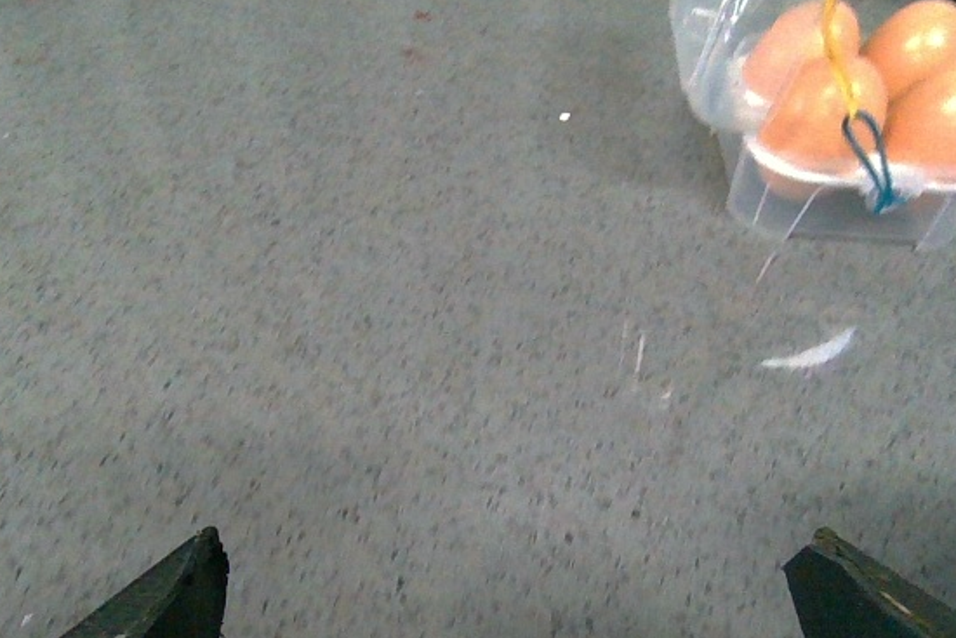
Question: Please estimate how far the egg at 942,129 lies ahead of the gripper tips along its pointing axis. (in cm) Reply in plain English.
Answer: Ignoring sideways offset, the egg at 942,129 is ahead of the fingertips along the approach axis by 18.3 centimeters.

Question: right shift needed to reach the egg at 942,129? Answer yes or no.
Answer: yes

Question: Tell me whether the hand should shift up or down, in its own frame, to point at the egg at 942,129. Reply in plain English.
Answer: For pointing at the egg at 942,129, the required vertical shift in the gripper's frame is up.

